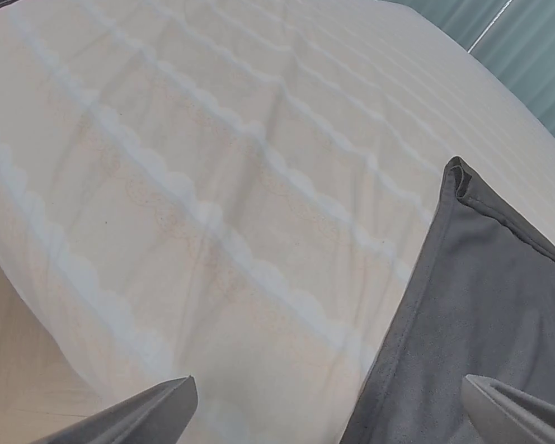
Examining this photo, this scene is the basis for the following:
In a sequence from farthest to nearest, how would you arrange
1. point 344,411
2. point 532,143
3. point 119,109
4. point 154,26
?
point 532,143 → point 154,26 → point 119,109 → point 344,411

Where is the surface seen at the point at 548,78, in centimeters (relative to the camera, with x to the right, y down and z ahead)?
(127.3, -74.8, 95.1)

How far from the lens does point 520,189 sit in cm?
36.9

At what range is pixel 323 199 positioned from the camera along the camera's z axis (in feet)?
0.70

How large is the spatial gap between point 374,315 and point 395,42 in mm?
613

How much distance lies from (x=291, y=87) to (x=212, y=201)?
16.7cm

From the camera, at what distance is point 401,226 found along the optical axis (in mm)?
225

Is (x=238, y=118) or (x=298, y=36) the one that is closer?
(x=238, y=118)

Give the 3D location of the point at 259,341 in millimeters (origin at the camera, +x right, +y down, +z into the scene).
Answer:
(-11, 63, 147)

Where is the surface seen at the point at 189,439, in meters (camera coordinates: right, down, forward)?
(-0.046, 0.103, 0.117)

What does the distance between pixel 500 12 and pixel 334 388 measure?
170.5 centimetres

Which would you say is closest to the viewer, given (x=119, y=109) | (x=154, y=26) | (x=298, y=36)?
(x=119, y=109)

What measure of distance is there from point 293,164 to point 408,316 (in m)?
0.14

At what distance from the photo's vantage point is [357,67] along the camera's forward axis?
372mm

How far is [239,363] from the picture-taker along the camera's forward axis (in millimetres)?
138

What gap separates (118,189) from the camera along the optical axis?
6.65 inches

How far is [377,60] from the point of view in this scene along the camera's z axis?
42.4 centimetres

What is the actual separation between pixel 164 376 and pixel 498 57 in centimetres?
173.2

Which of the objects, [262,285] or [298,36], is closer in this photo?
[262,285]

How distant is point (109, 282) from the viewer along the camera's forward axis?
0.14 m

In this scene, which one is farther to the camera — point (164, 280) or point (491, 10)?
point (491, 10)

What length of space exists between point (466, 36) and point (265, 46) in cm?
144.7

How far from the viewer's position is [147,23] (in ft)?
0.90
